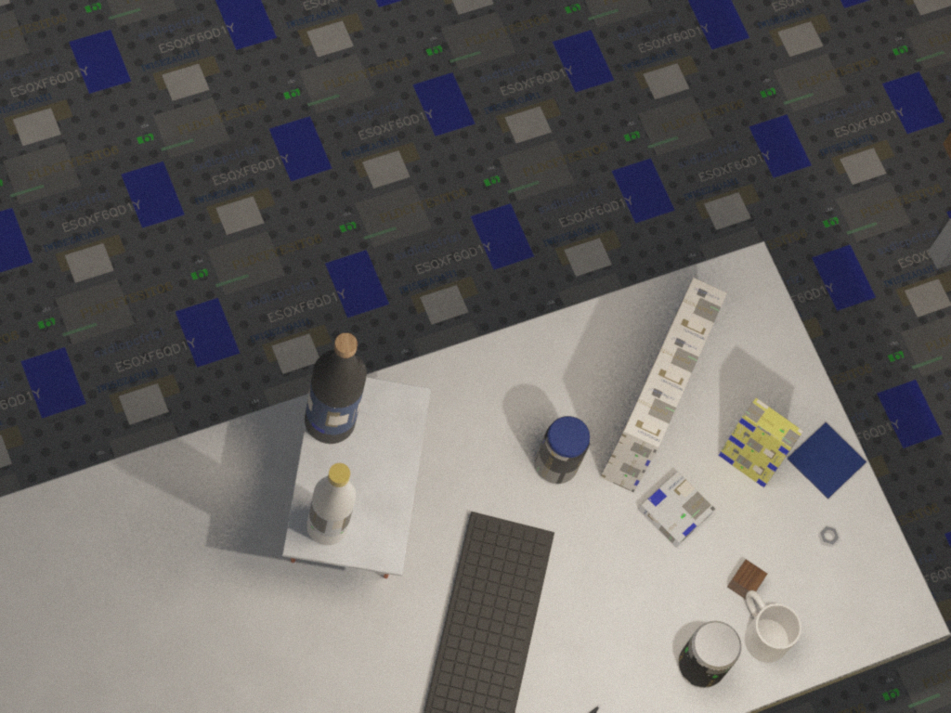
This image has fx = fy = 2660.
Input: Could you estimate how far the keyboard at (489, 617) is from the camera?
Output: 3.93 m
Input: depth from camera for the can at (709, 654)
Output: 3.85 m
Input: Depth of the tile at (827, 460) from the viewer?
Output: 4.10 m
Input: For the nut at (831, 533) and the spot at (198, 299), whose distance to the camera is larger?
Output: the spot at (198, 299)
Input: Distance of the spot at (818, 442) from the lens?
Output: 4.11 m
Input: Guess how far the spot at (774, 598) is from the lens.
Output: 4.01 m
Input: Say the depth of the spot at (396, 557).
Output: 3.85 m
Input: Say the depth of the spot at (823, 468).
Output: 4.10 m
